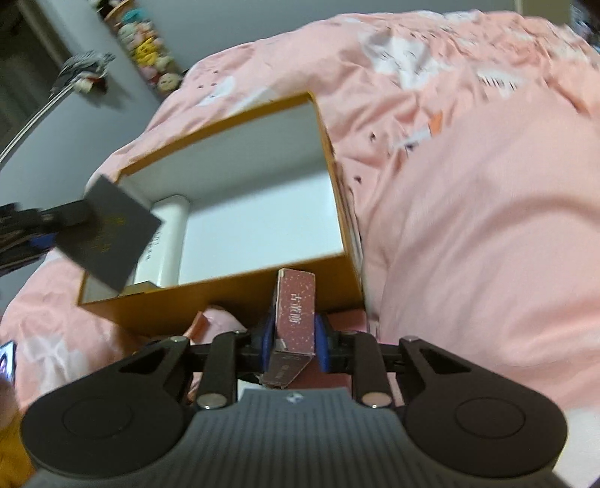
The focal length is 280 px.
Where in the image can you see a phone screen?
[8,360]

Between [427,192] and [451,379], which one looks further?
[427,192]

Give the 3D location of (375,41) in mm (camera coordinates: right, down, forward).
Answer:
(162, -427, 431)

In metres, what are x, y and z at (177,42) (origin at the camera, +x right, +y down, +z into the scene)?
(-0.864, -1.542, 1.491)

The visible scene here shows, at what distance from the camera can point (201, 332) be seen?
0.200 metres

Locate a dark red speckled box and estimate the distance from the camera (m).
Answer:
(295, 312), 0.135 m

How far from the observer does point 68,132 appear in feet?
3.526

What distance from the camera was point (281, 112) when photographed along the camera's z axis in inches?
11.96

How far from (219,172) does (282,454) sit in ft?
1.270

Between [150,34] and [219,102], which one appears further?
[150,34]

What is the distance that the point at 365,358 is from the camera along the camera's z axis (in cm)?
7.9

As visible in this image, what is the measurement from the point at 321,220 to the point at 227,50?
95.8 cm

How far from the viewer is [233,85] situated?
545mm

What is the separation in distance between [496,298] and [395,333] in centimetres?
8.3

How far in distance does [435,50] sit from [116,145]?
5.842 ft

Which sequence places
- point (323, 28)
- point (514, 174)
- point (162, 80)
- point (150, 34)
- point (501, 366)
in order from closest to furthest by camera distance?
point (501, 366)
point (514, 174)
point (323, 28)
point (150, 34)
point (162, 80)

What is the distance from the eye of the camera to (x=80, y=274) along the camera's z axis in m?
0.339

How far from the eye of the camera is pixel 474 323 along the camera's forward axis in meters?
0.127

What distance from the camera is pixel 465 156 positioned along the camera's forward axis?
17.9cm
